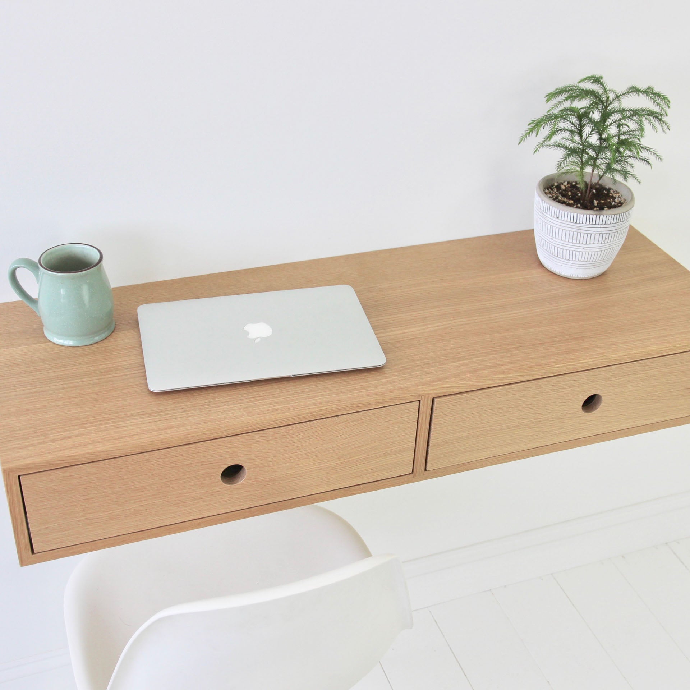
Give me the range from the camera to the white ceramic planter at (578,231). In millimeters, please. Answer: 1487
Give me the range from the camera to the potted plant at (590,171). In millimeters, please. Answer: 1569
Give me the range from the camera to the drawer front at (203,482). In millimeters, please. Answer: 1318
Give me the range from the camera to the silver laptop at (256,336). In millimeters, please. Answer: 1378
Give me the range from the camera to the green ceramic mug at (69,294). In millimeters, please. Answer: 1327
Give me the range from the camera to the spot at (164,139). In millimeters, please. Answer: 1420
